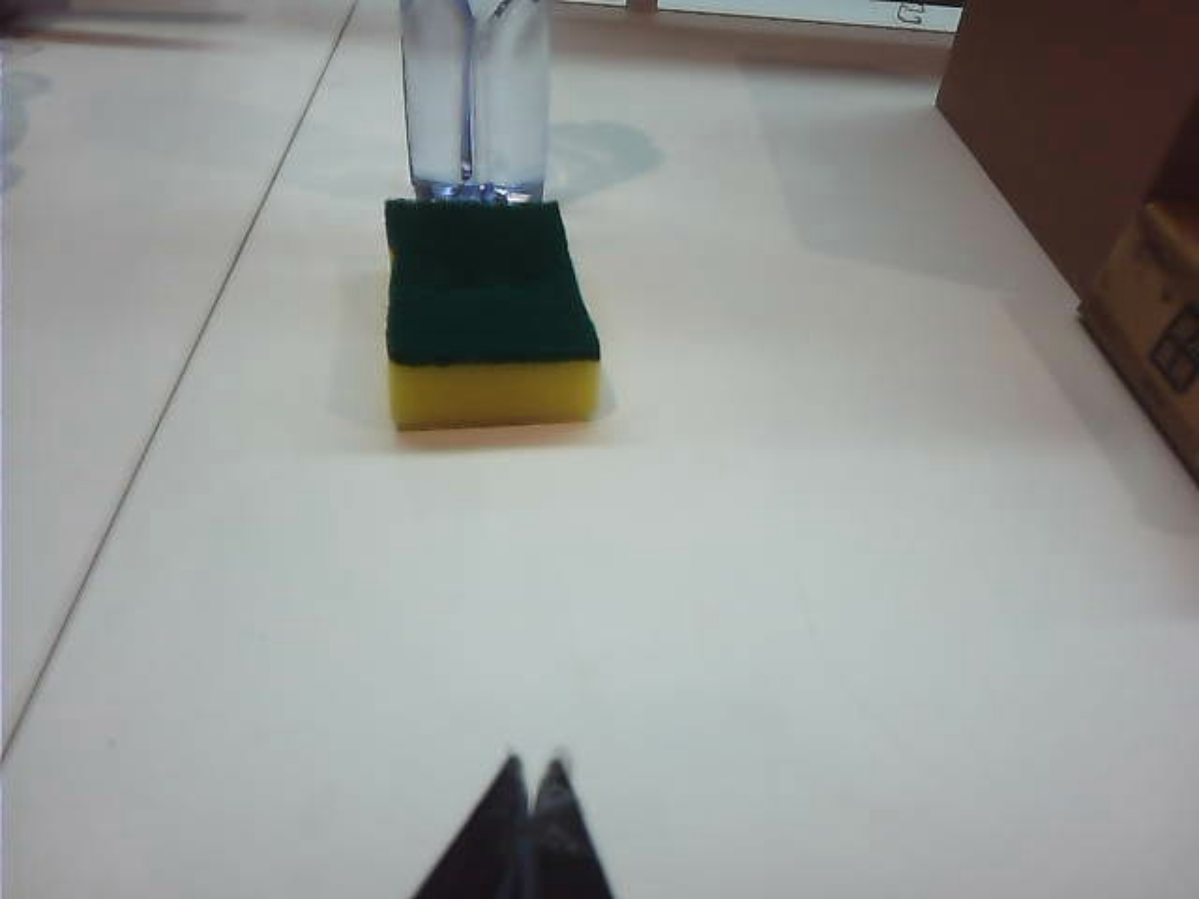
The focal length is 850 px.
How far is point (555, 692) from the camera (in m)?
0.223
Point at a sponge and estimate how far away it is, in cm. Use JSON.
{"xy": [493, 345], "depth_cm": 28.2}
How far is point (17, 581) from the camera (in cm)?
23.3
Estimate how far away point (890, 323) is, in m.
0.364
